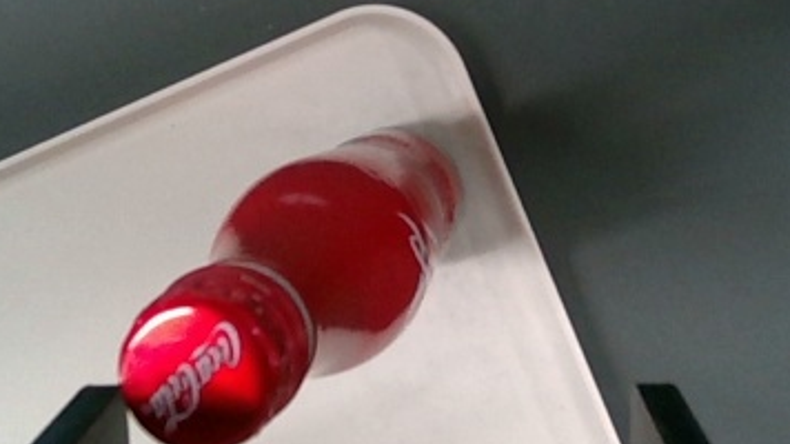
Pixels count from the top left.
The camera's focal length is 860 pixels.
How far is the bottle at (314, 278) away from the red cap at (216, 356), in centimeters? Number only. 4.0
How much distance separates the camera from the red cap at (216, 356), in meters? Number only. 0.135
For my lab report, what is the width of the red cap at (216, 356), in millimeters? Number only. 31
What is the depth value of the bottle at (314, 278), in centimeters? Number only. 17.3
